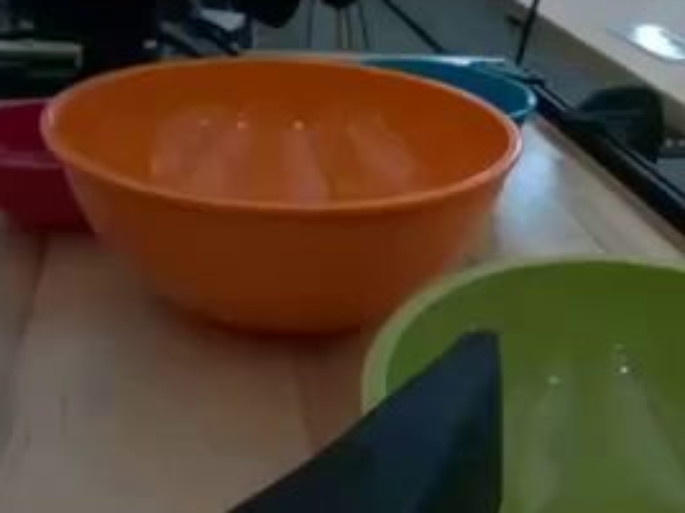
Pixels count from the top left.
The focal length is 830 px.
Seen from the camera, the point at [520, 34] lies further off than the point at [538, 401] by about 75.2 centimetres.
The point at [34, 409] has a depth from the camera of 37.5 centimetres.
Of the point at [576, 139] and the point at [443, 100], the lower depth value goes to the point at [443, 100].
